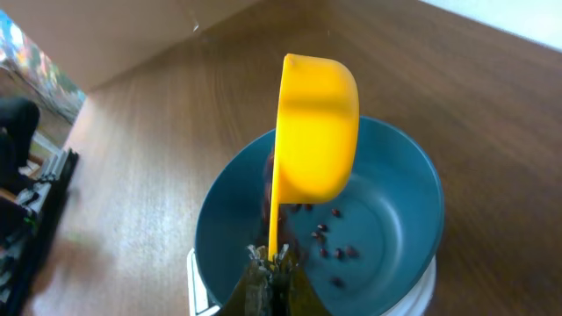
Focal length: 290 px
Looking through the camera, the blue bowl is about 23 cm away.
